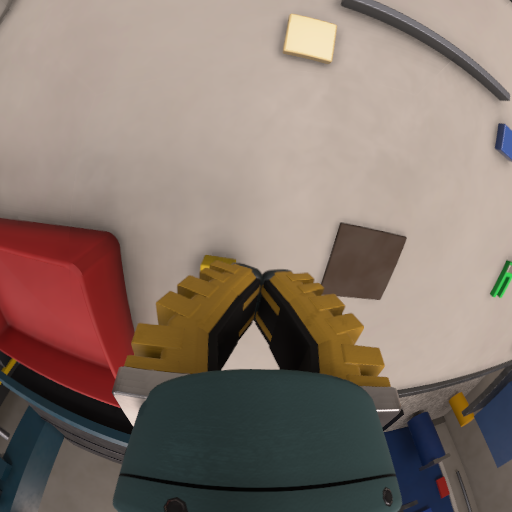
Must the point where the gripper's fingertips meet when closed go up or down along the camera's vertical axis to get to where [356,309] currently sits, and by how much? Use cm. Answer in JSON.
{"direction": "down", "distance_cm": 4.7}

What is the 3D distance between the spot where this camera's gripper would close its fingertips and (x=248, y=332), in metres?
0.204

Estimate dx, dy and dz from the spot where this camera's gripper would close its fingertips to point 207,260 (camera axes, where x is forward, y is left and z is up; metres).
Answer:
(0.124, 0.050, 0.019)

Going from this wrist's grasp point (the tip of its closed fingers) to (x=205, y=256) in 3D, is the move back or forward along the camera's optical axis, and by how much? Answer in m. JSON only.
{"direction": "forward", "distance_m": 0.131}

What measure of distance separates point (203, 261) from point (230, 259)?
29mm

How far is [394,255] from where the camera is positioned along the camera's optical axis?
24.7 cm

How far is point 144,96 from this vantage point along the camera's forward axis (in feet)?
0.574

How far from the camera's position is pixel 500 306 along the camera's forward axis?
1.008 feet

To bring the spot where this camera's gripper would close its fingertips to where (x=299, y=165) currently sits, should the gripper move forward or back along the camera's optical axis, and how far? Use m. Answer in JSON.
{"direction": "forward", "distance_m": 0.094}

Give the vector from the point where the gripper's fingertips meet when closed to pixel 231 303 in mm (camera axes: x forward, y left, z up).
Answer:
(-26, 10, 5)

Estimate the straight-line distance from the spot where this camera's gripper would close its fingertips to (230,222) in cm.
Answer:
13.5

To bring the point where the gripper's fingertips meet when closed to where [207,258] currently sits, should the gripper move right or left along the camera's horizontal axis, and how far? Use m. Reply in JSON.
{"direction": "left", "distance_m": 0.051}

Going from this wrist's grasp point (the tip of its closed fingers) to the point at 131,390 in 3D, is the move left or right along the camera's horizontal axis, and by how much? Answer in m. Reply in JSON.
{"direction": "left", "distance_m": 0.031}

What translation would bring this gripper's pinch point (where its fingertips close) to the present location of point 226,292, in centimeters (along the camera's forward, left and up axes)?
(-2.4, 1.2, 0.9)

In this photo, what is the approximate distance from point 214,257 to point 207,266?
0.019 metres

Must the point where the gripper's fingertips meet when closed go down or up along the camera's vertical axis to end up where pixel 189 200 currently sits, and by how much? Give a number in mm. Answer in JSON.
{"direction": "up", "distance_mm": 78}

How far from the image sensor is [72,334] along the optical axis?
0.314 metres

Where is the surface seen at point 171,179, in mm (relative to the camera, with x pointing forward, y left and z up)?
(215, 83, 75)

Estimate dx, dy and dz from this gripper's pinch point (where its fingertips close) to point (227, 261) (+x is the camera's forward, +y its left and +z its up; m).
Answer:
(0.129, 0.030, 0.018)
